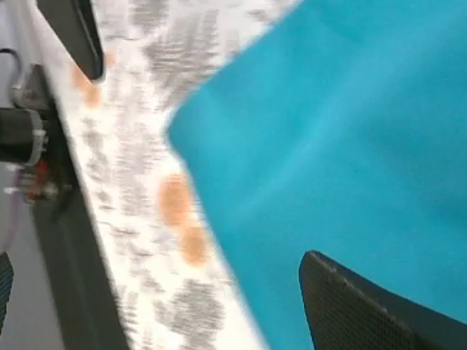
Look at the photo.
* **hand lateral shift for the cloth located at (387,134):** Right by 0.105 m.
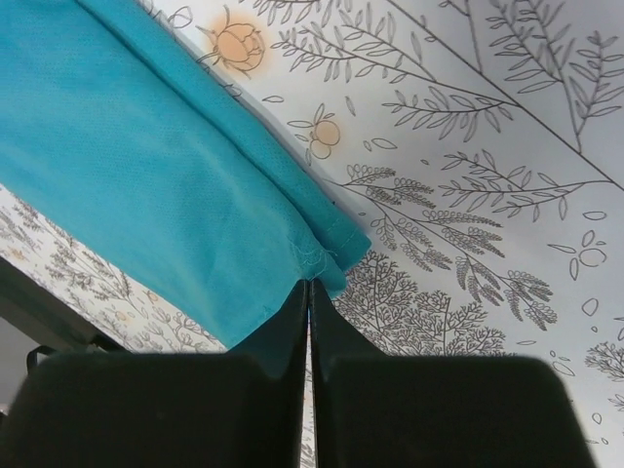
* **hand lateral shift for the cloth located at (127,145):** Left by 0.080 m.
